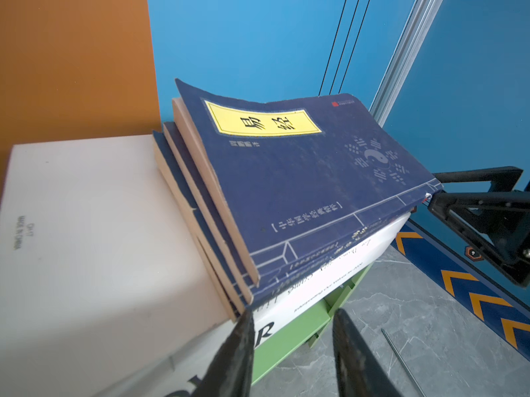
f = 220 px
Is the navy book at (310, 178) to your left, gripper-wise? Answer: Nope.
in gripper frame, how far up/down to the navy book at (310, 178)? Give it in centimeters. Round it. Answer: Up by 3 centimeters.
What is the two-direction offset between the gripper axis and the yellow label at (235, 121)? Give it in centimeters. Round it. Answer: Left by 4 centimeters and up by 6 centimeters.
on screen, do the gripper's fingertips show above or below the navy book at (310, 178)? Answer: Below.
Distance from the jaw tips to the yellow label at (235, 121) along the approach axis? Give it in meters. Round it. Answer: 0.09 meters.
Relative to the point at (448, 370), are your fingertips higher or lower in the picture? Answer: Higher.
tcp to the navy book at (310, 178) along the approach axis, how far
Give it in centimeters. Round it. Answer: 7 centimeters.
